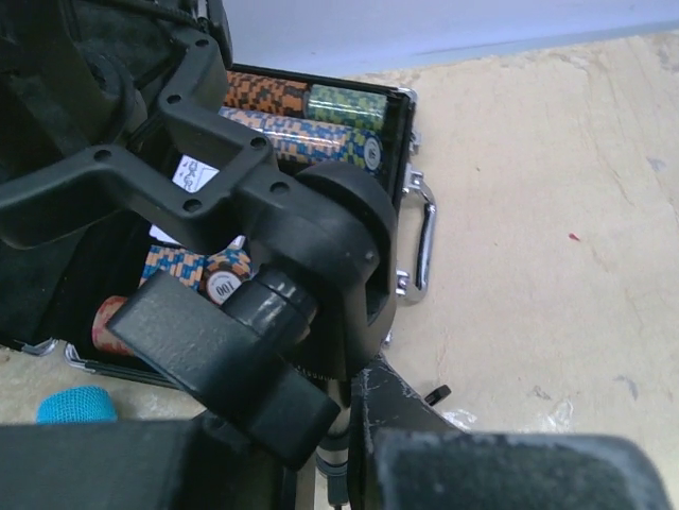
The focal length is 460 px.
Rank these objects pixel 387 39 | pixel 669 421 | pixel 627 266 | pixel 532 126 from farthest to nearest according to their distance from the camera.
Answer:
pixel 387 39 > pixel 532 126 > pixel 627 266 > pixel 669 421

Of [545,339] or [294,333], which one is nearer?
[294,333]

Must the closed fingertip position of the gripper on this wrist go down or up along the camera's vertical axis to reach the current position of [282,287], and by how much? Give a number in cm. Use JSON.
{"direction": "up", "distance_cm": 1.9}

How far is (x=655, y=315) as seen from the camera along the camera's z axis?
36.1cm

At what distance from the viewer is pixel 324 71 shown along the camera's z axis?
19.43 inches

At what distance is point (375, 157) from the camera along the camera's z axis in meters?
0.403

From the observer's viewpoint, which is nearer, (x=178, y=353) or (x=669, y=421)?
(x=178, y=353)

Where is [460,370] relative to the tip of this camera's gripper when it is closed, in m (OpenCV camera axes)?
(0.093, 0.062, 0.193)

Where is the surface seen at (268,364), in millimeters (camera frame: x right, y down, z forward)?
(-12, 19, 80)

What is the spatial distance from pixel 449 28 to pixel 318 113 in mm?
210

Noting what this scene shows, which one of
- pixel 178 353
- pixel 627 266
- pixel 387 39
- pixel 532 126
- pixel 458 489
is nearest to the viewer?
pixel 458 489

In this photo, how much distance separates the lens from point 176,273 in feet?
1.086

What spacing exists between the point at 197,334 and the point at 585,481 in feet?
0.207

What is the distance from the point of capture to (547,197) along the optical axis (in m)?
0.415

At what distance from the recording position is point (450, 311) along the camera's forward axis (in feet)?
1.191

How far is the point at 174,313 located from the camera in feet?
0.261

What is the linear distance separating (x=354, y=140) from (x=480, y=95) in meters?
0.177

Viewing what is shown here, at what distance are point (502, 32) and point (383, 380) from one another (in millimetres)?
538

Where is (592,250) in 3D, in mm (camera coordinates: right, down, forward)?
(223, -4, 389)

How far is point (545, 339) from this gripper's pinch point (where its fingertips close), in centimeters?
26.5

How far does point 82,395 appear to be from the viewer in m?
0.294

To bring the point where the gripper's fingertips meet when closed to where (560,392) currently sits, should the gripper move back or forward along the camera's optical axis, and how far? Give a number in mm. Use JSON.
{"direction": "forward", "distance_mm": 184}

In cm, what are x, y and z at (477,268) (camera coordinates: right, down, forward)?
(11.8, 1.1, 38.1)

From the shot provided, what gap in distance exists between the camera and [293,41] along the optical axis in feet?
1.567

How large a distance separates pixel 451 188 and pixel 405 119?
75 mm

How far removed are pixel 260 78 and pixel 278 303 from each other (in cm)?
37.6
